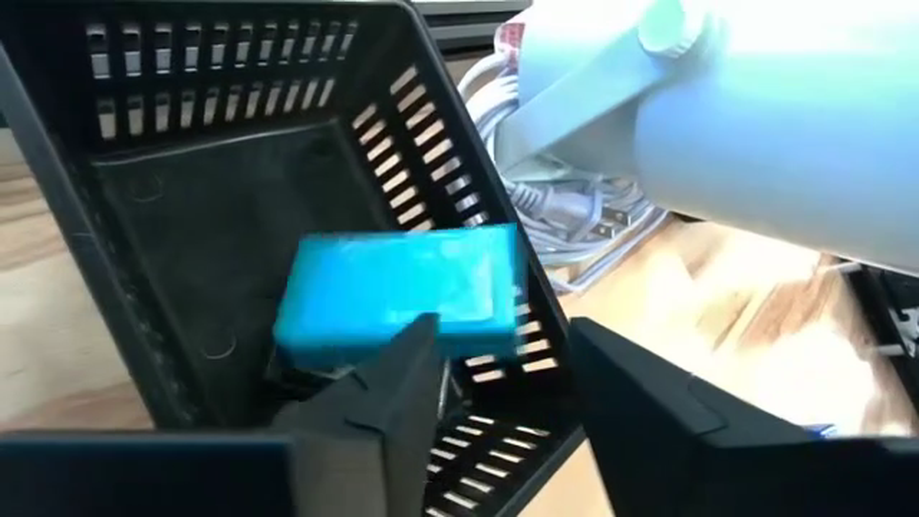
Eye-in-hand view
**Question:** For pointing straight at the black tray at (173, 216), is the needed shift up or down in the camera frame?
**Answer:** up

**Question:** I need the approach-axis distance from the fingertips to the teal block.
**Answer:** roughly 2.3 cm

**Question:** Would the tool's pointing direction hit within 1 cm of the teal block? Reply YES or NO.
**Answer:** NO

**Question:** how far forward must the claw go to be level with the black tray
**Answer:** roughly 3.9 cm

**Question:** Lateral shift needed to align the end effector with the black tray?
**Answer:** left: 9.7 cm

